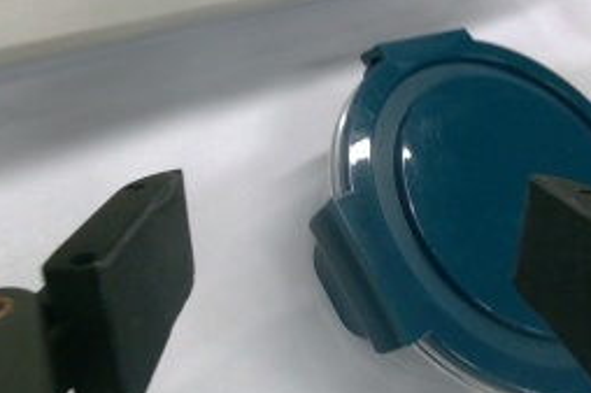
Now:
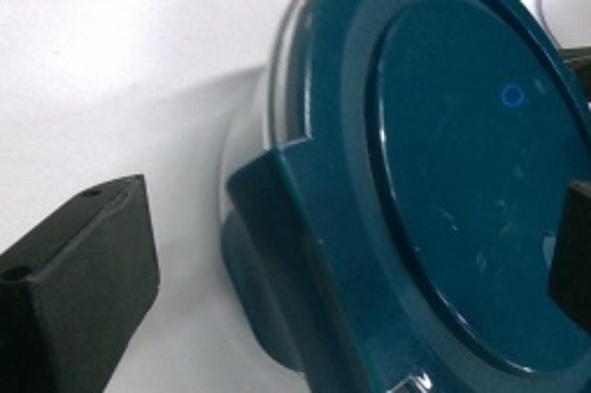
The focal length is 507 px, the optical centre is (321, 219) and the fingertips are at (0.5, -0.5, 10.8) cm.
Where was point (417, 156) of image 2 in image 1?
[438, 190]
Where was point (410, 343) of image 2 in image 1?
[433, 312]
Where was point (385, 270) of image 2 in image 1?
[414, 264]
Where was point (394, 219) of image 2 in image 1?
[419, 236]
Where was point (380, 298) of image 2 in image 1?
[409, 285]
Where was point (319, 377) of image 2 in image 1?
[377, 339]
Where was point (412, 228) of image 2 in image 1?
[432, 240]
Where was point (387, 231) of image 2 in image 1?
[417, 241]
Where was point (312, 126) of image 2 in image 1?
[354, 183]
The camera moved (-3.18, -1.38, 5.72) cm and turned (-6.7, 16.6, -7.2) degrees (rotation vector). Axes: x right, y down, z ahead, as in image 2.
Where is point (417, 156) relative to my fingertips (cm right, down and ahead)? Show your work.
Match in image 1: (438, 190)
Lens distortion: small
Without the rotation = (438, 190) rotated by (6.7, -16.6, 7.2) degrees = (296, 137)
Shift in x = 296 − 417 = -121 px
Pixels from centre = 296 − 321 = -25 px
Depth = (focal length × move right − pixels from centre × move ahead) / shift = (507 × (-3.18) − (-25) × 5.72) / (-121) = (-1612.26 − (-143)) / (-121) = -1469.26 / (-121) = 12.1 cm
Right of the camera = (x − centre x) × depth / focal length = (417 − 321) × 12.1 / 507 = 2.3 cm
Down from the camera = (y − centre y) × depth / focal length = (156 − 219) × 12.1 / 507 = -1.5 cm
From the fingertips = (right, down, depth) − fingertips = (2.3, -1.5, 12.1) − (0.5, -0.5, 10.8) = (1.8, -1.0, 1.3) cm
Between the fingers? no
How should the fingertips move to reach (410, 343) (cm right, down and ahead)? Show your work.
Match in image 1: (433, 312)
Lens distortion: small
Without the rotation = (433, 312) rotated by (6.7, -16.6, 7.2) degrees = (276, 254)
Shift in x = 276 − 410 = -134 px
Pixels from centre = 276 − 321 = -45 px
Depth = (focal length × move right − pixels from centre × move ahead) / shift = (507 × (-3.18) − (-45) × 5.72) / (-134) = (-1612.26 − (-257.4)) / (-134) = -1354.86 / (-134) = 10.1 cm
Right of the camera = (x − centre x) × depth / focal length = (410 − 321) × 10.1 / 507 = 1.8 cm
Down from the camera = (y − centre y) × depth / focal length = (343 − 219) × 10.1 / 507 = 2.5 cm
From the fingertips = (right, down, depth) − fingertips = (1.8, 2.5, 10.1) − (0.5, -0.5, 10.8) = (1.3, 3.0, -0.7) cm
Between the fingers? no
